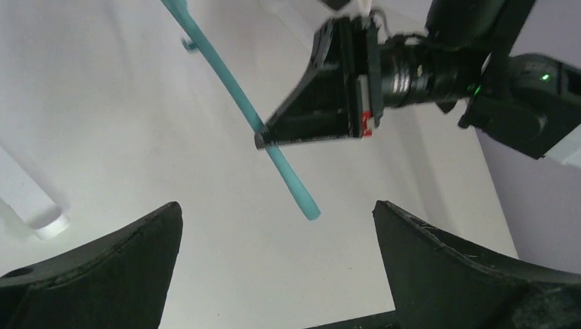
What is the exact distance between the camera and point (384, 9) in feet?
2.750

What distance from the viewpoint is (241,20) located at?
557 mm

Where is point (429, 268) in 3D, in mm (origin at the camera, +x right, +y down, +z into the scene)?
(41, 30, 96)

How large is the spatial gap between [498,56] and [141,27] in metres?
0.430

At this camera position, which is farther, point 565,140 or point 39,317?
point 565,140

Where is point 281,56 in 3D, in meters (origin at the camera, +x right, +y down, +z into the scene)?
(-0.016, -0.188, 0.575)

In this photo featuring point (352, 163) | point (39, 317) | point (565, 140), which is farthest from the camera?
point (352, 163)

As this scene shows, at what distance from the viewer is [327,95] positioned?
278 mm

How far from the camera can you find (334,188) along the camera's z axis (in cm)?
53.4

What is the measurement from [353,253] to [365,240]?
3.5 centimetres

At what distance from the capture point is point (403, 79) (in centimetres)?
27.6

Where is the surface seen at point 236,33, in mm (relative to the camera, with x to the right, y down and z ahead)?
(-89, -216, 539)

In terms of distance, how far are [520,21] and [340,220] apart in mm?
345

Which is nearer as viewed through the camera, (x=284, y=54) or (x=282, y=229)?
(x=282, y=229)

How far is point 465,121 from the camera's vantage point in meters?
0.292

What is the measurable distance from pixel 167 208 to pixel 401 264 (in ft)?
0.309

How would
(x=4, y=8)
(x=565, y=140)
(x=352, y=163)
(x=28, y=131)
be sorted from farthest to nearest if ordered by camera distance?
1. (x=352, y=163)
2. (x=4, y=8)
3. (x=28, y=131)
4. (x=565, y=140)

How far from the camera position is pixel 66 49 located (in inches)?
15.16

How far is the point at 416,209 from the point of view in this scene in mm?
625

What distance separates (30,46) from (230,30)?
0.276m

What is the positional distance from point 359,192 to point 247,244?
22.9 centimetres

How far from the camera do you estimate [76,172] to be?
0.346m

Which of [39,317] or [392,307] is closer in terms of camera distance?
[39,317]
